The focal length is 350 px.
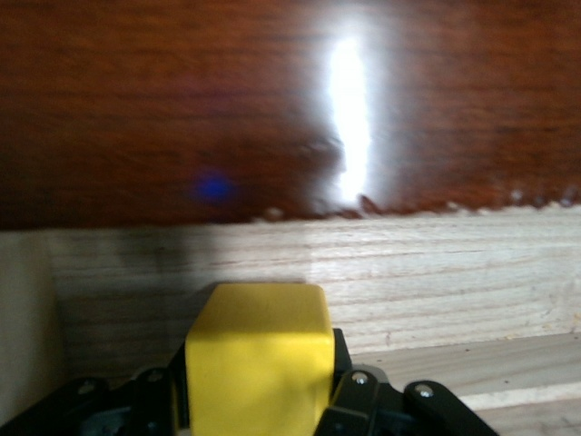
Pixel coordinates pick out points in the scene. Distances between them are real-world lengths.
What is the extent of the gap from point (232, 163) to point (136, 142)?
0.066ft

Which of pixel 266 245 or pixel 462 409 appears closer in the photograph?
pixel 462 409

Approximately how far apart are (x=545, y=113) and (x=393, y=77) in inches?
1.56

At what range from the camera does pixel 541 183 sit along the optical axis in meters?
0.09

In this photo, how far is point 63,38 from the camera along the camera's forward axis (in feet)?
0.22

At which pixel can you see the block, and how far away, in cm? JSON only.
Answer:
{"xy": [259, 359], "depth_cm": 11.8}

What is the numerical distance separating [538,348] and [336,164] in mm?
192

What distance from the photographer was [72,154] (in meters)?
0.07

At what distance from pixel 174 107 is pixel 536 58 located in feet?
0.27

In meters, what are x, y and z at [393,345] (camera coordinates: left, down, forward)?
(-0.055, 0.069, 0.191)

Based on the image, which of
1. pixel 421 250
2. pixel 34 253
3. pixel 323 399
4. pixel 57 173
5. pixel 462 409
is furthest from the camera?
pixel 421 250

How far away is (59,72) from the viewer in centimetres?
6.8

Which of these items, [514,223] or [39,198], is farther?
[514,223]

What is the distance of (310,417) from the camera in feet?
0.40

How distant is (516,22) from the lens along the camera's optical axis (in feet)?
0.26

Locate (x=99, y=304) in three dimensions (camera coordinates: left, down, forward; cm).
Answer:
(9.3, 4.1, 16.8)

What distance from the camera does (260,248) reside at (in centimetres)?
17.1

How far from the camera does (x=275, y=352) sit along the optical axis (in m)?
0.12
